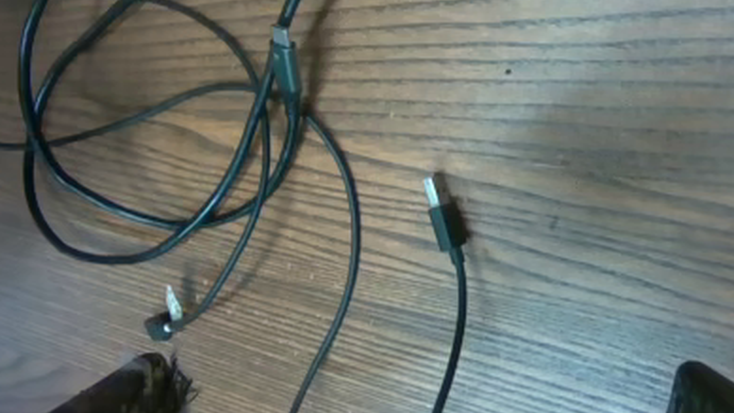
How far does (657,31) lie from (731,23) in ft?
0.077

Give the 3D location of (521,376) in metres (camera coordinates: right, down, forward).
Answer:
(0.066, 0.072, 0.258)

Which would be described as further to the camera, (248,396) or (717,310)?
(248,396)

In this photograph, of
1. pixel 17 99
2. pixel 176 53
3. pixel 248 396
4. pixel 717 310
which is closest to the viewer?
pixel 717 310

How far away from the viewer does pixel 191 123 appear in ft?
1.005

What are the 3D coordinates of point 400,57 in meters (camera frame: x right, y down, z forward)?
(0.014, -0.061, 0.248)

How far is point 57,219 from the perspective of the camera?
0.367 meters

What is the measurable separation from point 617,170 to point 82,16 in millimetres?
273

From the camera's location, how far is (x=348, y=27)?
25.6cm

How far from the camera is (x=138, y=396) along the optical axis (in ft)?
0.276

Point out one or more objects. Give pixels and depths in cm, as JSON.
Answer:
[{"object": "plug", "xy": [440, 215], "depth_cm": 24.8}]

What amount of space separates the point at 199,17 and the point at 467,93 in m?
0.135

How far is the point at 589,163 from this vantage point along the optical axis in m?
0.223

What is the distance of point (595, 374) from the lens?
242mm

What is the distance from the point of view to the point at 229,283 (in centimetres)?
32.0

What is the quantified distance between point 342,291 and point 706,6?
7.51 inches

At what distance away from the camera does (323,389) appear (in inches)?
12.12

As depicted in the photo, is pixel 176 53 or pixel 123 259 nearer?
pixel 176 53
